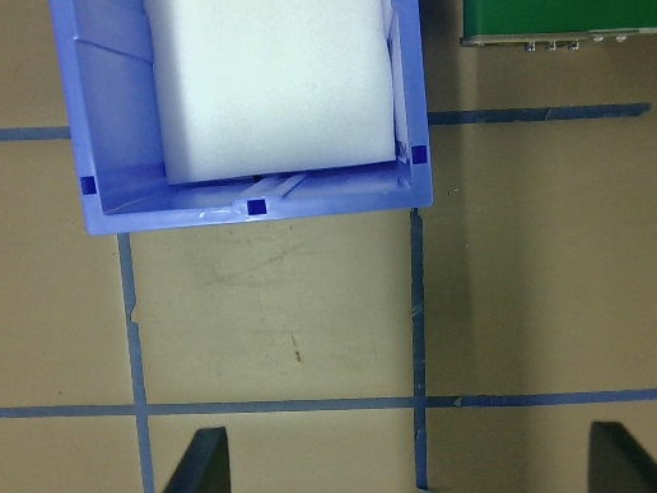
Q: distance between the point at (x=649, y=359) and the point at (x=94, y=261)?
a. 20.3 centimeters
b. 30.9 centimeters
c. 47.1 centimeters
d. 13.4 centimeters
c

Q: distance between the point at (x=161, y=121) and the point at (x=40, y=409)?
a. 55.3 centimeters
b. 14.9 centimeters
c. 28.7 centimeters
c

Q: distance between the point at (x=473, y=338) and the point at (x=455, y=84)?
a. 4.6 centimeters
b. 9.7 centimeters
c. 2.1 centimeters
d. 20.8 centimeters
d

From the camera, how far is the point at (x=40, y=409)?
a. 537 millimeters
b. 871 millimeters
a

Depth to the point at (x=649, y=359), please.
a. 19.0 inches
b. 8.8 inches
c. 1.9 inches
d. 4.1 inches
a

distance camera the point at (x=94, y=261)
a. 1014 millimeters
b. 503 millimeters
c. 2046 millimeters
b

